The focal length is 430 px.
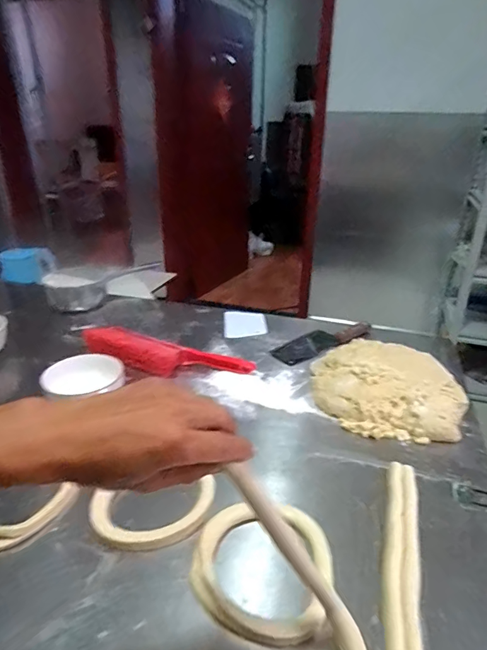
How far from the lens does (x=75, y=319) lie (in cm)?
123.2

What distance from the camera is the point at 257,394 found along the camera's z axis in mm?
850

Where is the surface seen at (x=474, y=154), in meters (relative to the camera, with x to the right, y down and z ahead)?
(1.230, -0.910, 2.302)

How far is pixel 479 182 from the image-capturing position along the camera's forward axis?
2.325 m

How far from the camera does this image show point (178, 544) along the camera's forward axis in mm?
544

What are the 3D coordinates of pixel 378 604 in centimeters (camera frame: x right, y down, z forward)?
(14.8, 30.5, 47.1)

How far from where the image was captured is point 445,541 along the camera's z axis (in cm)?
55.1

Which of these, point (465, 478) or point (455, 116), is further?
point (455, 116)

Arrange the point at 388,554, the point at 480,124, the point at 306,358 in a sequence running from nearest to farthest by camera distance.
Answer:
the point at 388,554, the point at 306,358, the point at 480,124

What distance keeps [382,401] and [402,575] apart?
316 mm

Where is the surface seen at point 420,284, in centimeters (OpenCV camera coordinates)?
(109.2, -24.7, 266.2)

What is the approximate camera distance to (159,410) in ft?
1.024

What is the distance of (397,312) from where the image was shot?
2.756 m

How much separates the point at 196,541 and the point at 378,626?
0.737ft

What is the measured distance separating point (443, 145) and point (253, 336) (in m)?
1.990

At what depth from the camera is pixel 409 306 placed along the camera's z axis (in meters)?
2.713

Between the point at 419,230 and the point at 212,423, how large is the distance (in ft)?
8.569

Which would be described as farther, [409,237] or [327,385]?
[409,237]

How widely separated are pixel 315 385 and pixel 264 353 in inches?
7.60

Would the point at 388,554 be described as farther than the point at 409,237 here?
No

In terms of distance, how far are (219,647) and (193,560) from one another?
10.0 centimetres

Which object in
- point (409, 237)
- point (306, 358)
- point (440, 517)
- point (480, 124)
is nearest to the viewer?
point (440, 517)

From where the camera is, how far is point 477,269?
207.6 cm
